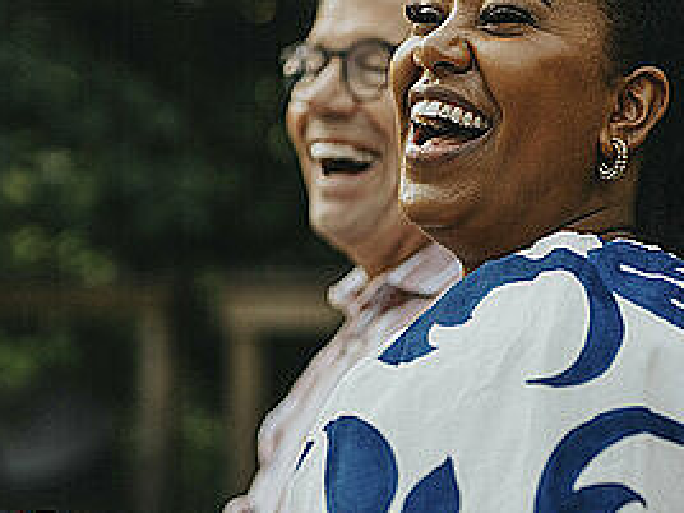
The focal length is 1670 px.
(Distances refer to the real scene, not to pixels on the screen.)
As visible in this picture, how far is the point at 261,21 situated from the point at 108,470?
7.68 ft

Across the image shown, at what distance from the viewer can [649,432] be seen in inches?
51.9

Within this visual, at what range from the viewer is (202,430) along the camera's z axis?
7910 millimetres

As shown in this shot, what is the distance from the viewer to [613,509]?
1.28 meters

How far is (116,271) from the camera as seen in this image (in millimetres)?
6804

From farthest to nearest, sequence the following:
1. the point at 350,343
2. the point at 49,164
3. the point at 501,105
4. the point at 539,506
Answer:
the point at 49,164 > the point at 350,343 > the point at 501,105 > the point at 539,506

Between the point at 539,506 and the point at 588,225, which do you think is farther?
the point at 588,225

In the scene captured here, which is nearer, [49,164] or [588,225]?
[588,225]

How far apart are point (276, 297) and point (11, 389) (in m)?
1.60

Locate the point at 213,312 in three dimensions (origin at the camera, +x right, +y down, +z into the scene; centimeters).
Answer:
(-57, 25, 758)

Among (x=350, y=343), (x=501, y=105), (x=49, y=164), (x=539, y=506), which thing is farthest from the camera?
(x=49, y=164)

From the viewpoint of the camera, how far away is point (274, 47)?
6472 millimetres

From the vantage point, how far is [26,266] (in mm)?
6513

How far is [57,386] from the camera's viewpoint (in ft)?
25.1

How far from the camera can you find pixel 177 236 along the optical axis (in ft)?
22.6

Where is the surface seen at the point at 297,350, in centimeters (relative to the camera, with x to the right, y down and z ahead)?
(-20, 43, 769)

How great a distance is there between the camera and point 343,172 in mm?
2549

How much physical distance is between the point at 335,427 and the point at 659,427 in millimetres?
262

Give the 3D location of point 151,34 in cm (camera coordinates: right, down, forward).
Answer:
(-72, -85, 643)

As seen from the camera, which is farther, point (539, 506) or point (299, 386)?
point (299, 386)

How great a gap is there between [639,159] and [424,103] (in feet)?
0.75

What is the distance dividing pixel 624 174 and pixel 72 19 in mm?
4881

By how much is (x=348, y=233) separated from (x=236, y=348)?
4.02m
